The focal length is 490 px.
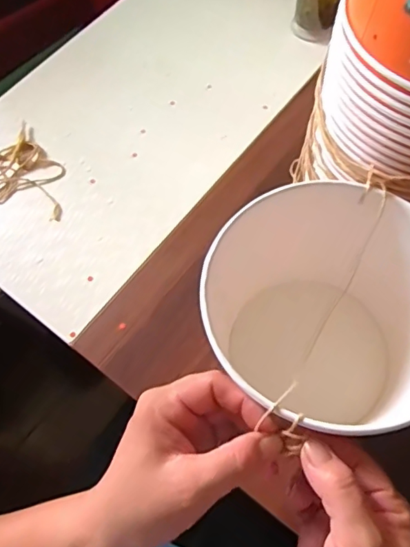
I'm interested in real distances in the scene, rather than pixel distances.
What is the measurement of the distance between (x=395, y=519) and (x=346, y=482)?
1.42 inches

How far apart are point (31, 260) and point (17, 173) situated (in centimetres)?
10.9

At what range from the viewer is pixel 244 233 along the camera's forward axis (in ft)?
1.153

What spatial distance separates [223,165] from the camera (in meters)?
0.513

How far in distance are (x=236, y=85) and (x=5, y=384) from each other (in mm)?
981

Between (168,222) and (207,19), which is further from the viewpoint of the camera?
(207,19)

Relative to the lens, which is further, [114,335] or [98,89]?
[98,89]

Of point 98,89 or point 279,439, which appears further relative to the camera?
point 98,89

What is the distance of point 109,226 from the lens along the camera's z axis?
0.488 metres

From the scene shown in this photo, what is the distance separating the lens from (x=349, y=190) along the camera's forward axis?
0.339 m

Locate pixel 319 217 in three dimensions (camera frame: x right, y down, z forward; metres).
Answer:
(0.081, -0.040, 0.347)

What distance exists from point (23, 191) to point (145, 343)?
0.215 metres

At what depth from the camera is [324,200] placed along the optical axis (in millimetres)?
342

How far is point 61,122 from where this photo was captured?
54.3 centimetres

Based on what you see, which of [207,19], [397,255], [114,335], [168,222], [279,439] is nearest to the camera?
[279,439]

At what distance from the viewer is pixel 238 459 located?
0.864 ft

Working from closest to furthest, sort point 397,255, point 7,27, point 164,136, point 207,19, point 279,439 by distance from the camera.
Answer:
1. point 279,439
2. point 397,255
3. point 164,136
4. point 207,19
5. point 7,27

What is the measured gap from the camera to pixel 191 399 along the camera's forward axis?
28.0cm

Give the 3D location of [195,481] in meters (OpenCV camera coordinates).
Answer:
(-0.005, 0.106, 0.257)

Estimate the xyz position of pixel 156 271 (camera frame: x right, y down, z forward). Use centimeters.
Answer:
(-4.5, -0.3, 46.3)

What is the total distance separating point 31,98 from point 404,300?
1.497 feet

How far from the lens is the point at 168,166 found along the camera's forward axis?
0.519 metres

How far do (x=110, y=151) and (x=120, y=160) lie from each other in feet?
0.057
